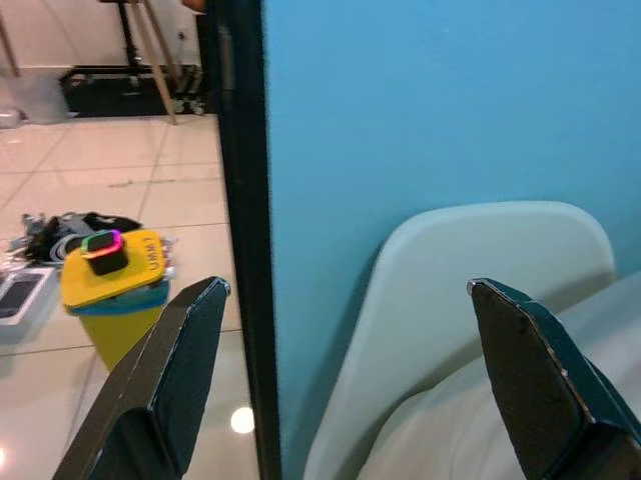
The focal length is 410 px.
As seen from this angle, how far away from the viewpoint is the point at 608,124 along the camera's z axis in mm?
324

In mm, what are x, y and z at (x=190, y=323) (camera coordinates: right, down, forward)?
(-27, 17, 84)

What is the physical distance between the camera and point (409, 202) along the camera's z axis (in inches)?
13.02

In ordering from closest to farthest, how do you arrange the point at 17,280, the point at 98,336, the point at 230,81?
the point at 230,81 → the point at 98,336 → the point at 17,280

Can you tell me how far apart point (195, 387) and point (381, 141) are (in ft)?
0.811

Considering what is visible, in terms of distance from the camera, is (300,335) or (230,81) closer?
(230,81)

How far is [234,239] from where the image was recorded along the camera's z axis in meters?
0.349

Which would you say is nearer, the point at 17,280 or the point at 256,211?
the point at 256,211

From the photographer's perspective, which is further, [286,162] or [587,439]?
[286,162]

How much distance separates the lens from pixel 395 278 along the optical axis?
1.096ft

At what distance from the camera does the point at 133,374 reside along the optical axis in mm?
71

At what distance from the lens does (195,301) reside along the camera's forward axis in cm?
9.0

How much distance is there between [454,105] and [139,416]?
0.286m

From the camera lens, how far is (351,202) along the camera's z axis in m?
0.323

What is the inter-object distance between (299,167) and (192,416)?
0.236m

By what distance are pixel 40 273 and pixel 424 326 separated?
1.237 metres

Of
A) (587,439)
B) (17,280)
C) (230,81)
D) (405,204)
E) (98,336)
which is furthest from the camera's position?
(17,280)

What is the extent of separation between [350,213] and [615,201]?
0.251 m

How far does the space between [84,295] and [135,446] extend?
88.4 centimetres

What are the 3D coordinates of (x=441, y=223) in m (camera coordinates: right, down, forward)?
(0.095, -0.013, 0.332)

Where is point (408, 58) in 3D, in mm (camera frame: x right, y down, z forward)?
(55, -119, 268)

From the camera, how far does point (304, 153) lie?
295 millimetres

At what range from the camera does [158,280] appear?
2.905 feet
